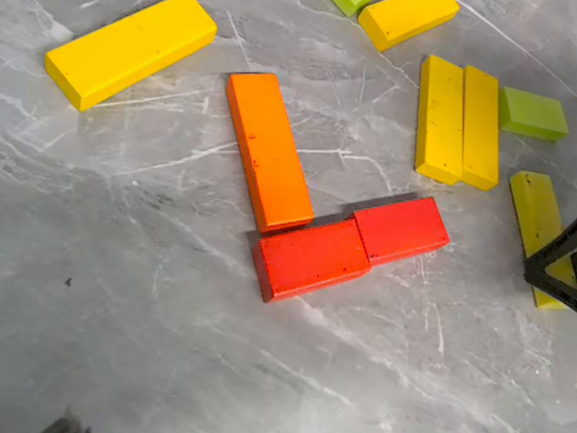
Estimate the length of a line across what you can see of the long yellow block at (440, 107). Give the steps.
Real size: about 9.1 cm
Endpoints: (438, 181), (442, 59)
Apparent size = sqrt((442 - 438)^2 + (181 - 59)^2) = 122 px
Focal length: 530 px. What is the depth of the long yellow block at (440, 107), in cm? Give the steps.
Distance = focal length * real size / apparent size = 530 * 9.1 / 122 = 39.5 cm
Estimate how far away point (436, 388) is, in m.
0.297
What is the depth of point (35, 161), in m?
0.257
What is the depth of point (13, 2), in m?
0.287
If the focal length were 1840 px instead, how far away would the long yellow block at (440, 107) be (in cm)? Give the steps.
Distance = focal length * real size / apparent size = 1840 * 9.1 / 122 = 137.2 cm
